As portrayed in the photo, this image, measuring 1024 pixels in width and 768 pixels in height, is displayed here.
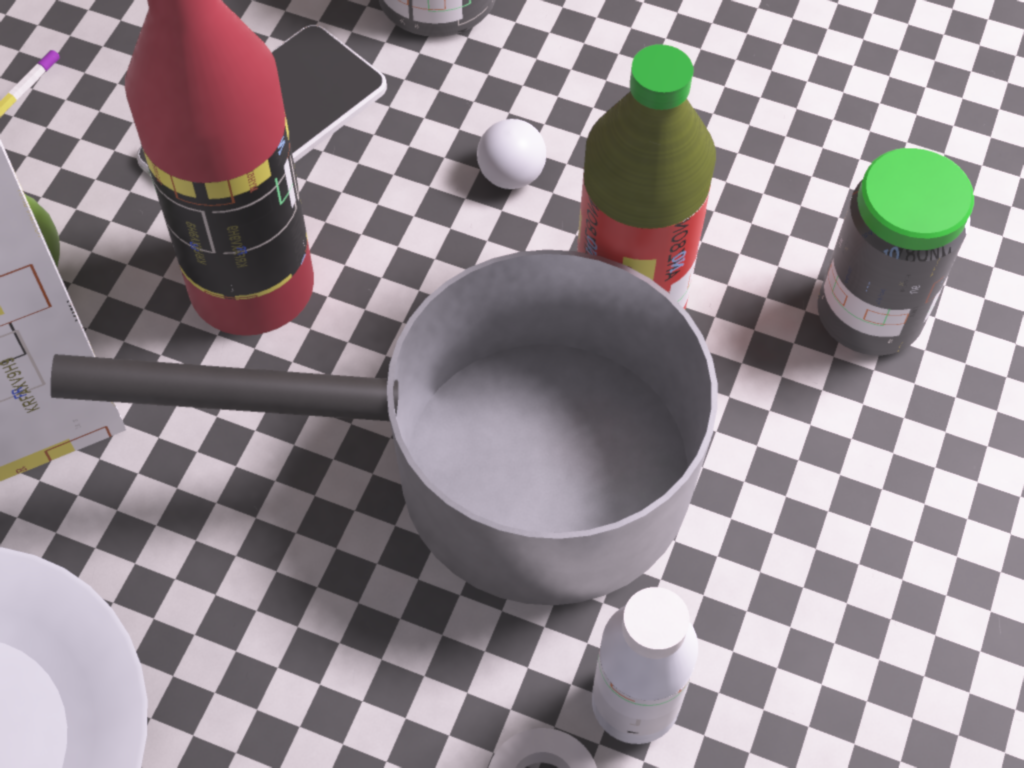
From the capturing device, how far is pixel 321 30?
1.031 meters

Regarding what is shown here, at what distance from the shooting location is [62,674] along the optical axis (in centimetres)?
81.4

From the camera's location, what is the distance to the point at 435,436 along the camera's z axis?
34.95 inches

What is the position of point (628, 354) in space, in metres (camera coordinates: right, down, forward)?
(0.067, -0.017, 0.898)

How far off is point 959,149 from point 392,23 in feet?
1.250

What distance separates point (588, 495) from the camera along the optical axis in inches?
34.27

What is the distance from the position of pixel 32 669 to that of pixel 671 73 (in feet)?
1.475

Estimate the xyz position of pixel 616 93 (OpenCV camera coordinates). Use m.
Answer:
(0.068, -0.190, 1.018)

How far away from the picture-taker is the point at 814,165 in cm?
99.0

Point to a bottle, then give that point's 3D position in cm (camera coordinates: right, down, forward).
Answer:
(644, 666), at (6.1, 13.1, 72.3)

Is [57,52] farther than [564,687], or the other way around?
[57,52]

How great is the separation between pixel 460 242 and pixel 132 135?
22.6cm

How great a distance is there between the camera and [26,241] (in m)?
0.721

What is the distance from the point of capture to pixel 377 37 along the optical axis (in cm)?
103.9

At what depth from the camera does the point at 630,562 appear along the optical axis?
0.818 m

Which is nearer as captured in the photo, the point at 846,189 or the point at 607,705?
the point at 607,705

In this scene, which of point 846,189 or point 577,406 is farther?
point 846,189

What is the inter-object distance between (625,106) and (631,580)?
255 millimetres
